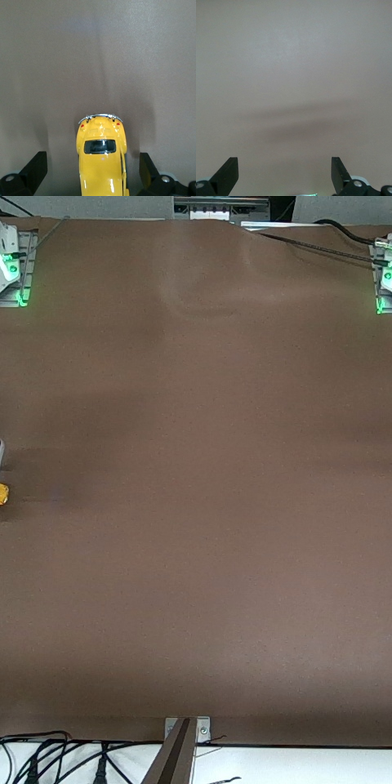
How far off is the spot at pixel (108, 69) from whoever took this picture?
A: 0.105 m
B: 0.155 m
C: 0.071 m
D: 0.048 m
B
Who's closer to the camera, the spot at pixel (164, 52) or the yellow beetle car seen at (103, 165)?
A: the yellow beetle car seen at (103, 165)
B: the spot at pixel (164, 52)
A
Camera distance of the spot at pixel (143, 99)?
A: 0.154 m
B: 0.307 m
A
What's the z-distance of the spot at pixel (148, 96) from the camera?
A: 0.154 m
B: 0.077 m
C: 0.307 m
A
Estimate how far from the lens the spot at pixel (118, 92) is.
A: 0.510 m
B: 0.282 m
C: 0.156 m
D: 0.923 m
C
What's the length of the vector from the spot at pixel (148, 96) to the yellow beetle car seen at (103, 165)?
A: 0.078 m
B: 0.029 m
C: 0.126 m
D: 0.048 m
A
